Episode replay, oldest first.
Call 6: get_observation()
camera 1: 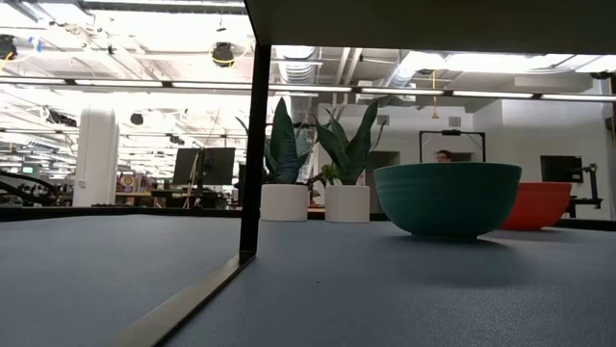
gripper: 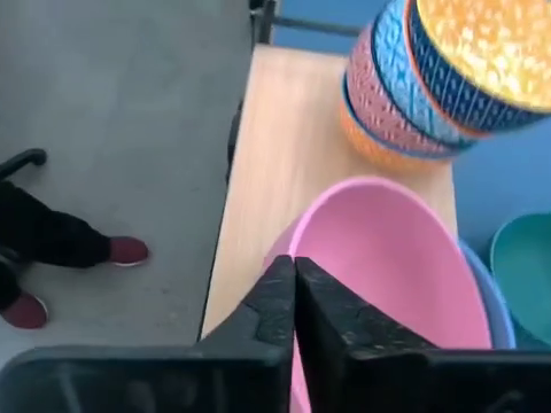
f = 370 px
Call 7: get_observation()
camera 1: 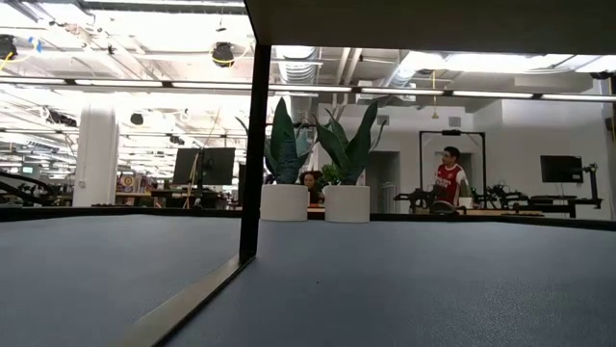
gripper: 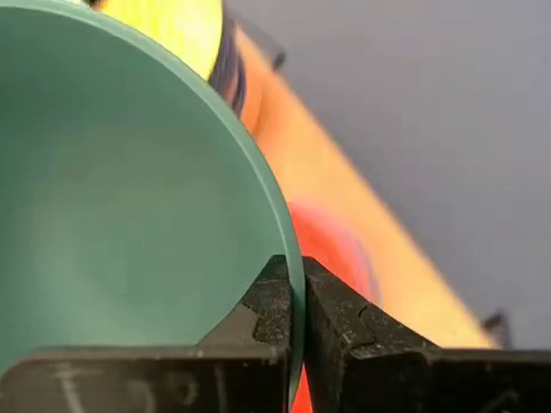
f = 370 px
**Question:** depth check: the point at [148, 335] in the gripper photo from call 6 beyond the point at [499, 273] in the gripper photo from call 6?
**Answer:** yes

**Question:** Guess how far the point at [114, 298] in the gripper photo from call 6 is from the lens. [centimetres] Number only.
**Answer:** 104.8

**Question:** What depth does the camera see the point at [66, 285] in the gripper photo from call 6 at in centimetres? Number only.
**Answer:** 106.7

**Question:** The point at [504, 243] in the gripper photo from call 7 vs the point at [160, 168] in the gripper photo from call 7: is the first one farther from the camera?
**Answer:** yes

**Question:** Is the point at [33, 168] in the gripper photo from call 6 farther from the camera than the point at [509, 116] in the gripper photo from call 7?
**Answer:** yes

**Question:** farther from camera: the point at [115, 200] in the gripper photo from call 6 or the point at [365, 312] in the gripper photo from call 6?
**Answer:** point at [115, 200] in the gripper photo from call 6

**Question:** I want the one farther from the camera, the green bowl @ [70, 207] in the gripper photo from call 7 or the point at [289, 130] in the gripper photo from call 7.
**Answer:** point at [289, 130] in the gripper photo from call 7

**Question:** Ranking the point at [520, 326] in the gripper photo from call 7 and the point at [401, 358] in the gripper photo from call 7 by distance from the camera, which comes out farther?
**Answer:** point at [520, 326] in the gripper photo from call 7

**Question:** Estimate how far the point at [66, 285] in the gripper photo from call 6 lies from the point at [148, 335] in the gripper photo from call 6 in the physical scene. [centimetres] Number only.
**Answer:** 30.4

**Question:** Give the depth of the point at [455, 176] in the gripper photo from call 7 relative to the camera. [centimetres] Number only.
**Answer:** 41.2

